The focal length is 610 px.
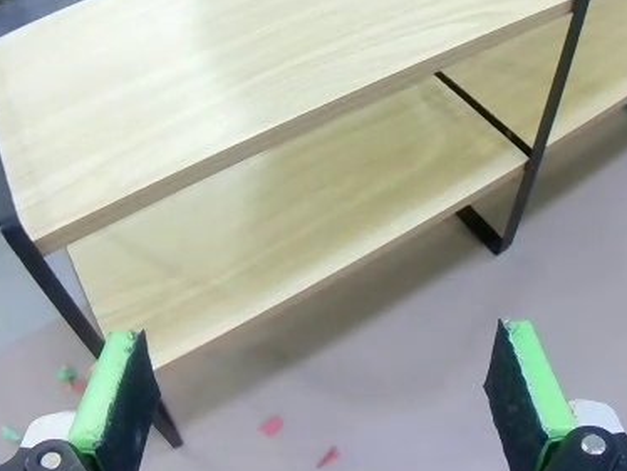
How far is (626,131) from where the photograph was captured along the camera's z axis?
76.5cm

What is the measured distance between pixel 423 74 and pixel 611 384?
41.1 centimetres

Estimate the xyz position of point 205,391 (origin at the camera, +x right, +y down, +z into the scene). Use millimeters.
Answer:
(-108, 157, 592)

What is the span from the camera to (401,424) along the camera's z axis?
564 millimetres

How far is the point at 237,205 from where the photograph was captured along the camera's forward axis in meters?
0.52

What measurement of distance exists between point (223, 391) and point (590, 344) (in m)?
0.39

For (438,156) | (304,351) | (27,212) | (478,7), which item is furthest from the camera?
(304,351)

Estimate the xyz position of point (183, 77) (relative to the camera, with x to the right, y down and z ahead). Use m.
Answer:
(-0.077, -0.092, 0.345)

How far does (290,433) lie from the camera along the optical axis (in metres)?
0.56

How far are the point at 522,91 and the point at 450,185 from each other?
0.501 feet

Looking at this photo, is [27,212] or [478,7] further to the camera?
[478,7]

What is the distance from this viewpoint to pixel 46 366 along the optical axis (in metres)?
0.61

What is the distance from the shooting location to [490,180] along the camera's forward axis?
524mm

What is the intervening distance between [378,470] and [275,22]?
1.322 ft

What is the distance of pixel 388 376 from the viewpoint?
0.59 m

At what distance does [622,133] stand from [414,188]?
1.404 feet

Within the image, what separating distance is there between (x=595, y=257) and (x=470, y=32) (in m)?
0.41

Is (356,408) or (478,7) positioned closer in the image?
(478,7)

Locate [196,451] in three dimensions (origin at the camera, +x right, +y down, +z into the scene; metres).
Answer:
(-0.111, 0.210, 0.556)

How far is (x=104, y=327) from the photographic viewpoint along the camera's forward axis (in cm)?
45.7

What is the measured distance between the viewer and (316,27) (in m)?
0.37

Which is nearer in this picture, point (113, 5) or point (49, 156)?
point (49, 156)

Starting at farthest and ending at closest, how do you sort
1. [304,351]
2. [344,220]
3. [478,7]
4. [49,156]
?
[304,351], [344,220], [478,7], [49,156]
